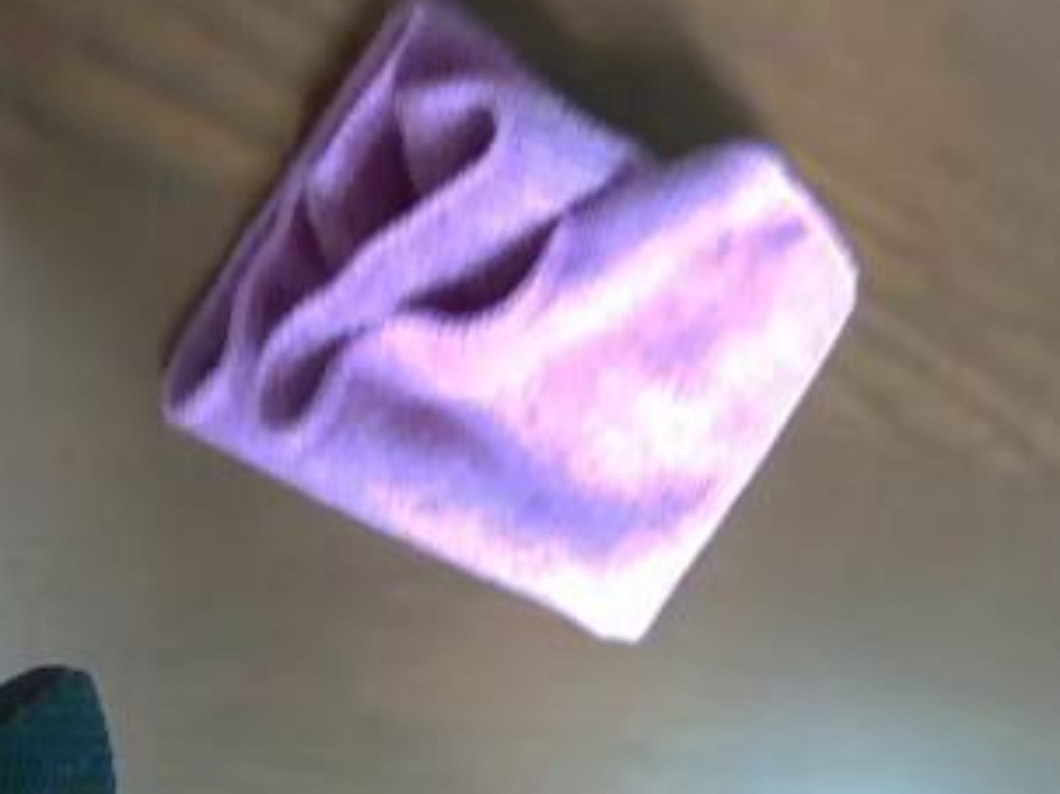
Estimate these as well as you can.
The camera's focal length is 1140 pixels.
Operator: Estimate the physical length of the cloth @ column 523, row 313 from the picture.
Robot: Somewhere around 139 millimeters.
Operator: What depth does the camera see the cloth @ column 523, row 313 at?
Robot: That's 226 millimeters.
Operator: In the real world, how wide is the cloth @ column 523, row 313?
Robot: Just about 97 millimeters.
